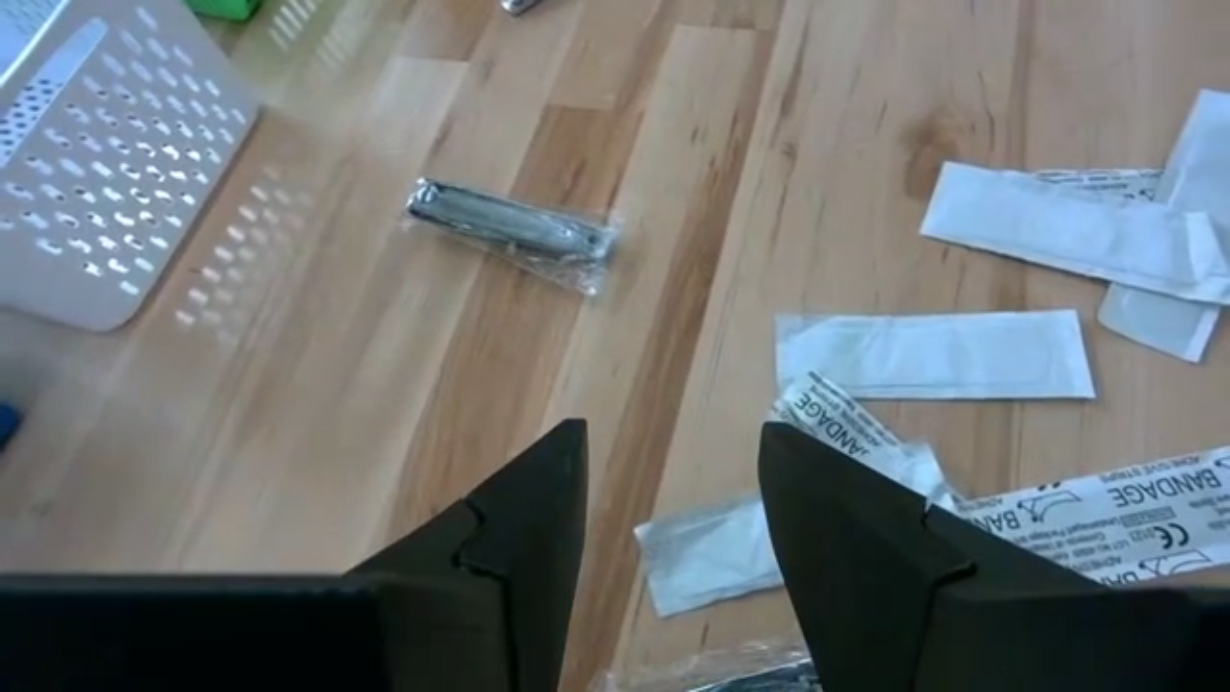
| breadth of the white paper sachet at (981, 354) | 2.7 centimeters |
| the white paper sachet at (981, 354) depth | 19.2 centimeters |
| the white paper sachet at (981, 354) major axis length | 9.1 centimeters |
